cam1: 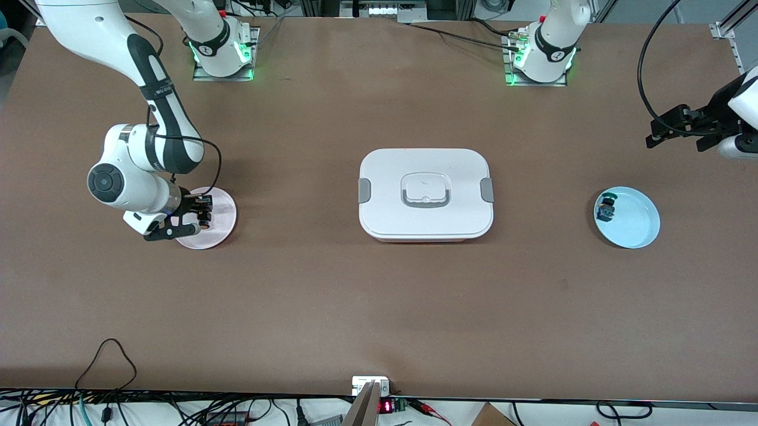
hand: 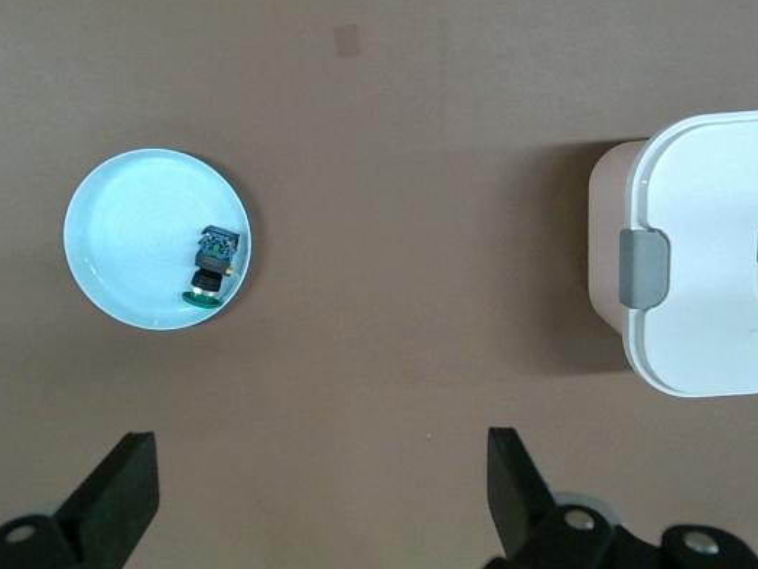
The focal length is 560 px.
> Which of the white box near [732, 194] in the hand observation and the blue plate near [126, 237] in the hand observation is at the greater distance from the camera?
The blue plate.
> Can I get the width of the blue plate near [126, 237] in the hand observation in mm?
Approximately 187 mm.
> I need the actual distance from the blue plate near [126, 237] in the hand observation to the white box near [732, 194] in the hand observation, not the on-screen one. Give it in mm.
Approximately 552 mm.
